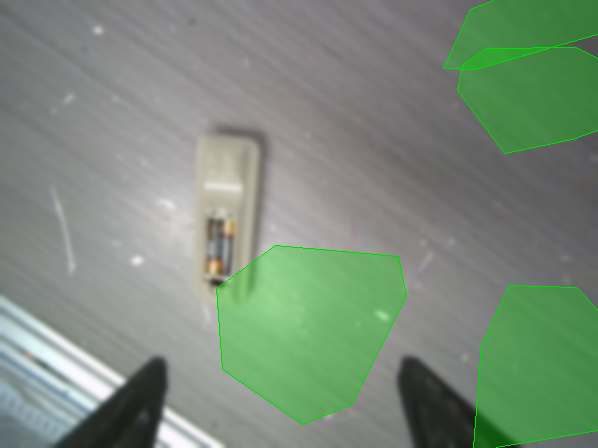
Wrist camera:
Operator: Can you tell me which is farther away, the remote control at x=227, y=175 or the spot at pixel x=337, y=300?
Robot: The spot at pixel x=337, y=300 is the farther one.
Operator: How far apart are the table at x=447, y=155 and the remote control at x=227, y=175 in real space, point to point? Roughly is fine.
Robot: approx 17 centimetres
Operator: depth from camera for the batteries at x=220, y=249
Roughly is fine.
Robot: About 20 centimetres.
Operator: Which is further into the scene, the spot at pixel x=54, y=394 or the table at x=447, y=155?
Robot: The farther one is the spot at pixel x=54, y=394.
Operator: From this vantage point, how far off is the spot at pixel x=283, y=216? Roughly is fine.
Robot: The depth is 21 centimetres.
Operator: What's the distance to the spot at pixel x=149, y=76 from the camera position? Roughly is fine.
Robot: I'd say 20 centimetres.
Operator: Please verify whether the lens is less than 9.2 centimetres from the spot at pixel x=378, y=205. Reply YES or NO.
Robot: NO
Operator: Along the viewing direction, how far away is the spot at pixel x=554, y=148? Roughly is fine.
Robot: Around 19 centimetres.
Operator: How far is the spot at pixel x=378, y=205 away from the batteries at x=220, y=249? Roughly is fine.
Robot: Just about 13 centimetres.
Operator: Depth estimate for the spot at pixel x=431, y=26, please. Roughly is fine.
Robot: Roughly 18 centimetres from the viewpoint.
